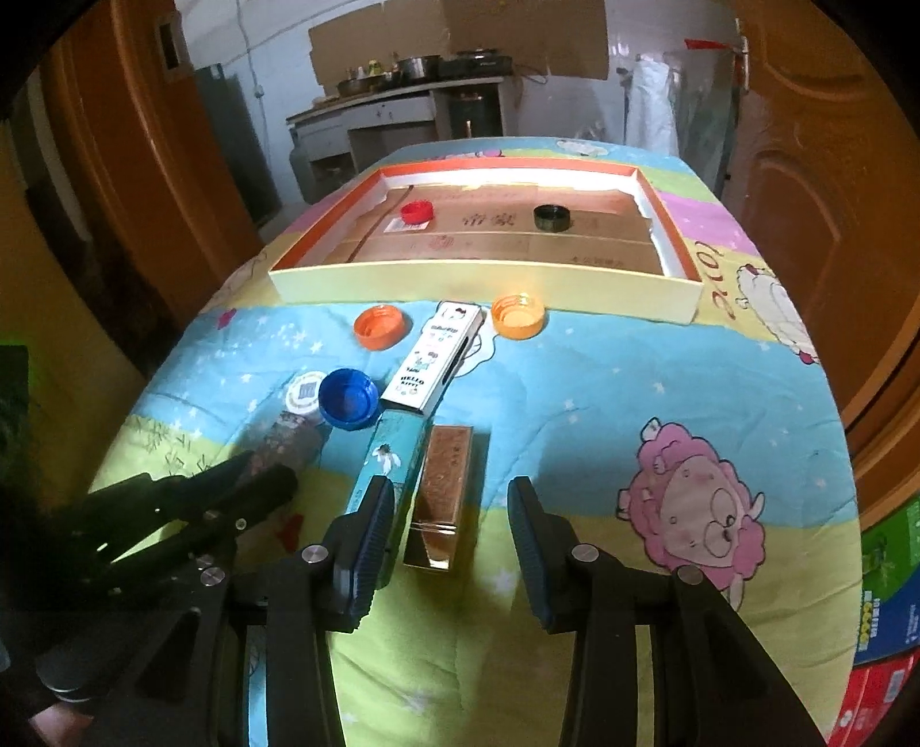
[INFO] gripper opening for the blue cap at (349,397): 3.0 cm
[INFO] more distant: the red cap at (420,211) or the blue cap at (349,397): The red cap
